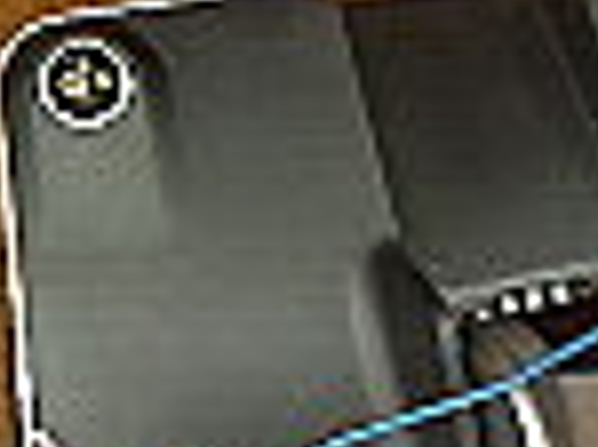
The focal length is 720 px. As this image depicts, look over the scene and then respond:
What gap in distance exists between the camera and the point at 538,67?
520mm

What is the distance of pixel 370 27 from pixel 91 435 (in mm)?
318

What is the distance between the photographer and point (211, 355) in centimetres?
41.3

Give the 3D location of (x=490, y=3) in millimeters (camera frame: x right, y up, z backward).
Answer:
(144, 166, -532)

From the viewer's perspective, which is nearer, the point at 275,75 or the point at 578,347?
the point at 578,347

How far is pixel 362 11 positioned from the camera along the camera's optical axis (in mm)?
511

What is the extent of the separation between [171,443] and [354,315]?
122 mm

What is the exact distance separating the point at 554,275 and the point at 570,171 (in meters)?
0.08

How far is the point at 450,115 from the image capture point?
0.49 m

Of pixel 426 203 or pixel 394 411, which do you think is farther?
pixel 426 203

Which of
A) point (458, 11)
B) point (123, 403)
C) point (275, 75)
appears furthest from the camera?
point (458, 11)

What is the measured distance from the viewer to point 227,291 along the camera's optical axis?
42.3 centimetres

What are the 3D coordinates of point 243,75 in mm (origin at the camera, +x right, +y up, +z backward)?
(-35, 94, -455)

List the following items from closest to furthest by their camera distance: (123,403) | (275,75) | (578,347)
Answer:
(578,347) → (123,403) → (275,75)

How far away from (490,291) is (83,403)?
0.25m

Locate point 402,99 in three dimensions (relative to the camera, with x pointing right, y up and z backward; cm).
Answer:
(7.1, 8.5, -49.1)

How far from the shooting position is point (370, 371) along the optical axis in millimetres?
417

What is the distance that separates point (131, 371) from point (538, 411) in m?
0.22

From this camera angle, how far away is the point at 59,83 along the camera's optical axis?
434 mm

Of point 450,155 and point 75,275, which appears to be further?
point 450,155

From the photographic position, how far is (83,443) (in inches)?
15.65

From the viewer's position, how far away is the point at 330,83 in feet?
1.51

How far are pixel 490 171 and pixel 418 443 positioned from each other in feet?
0.61
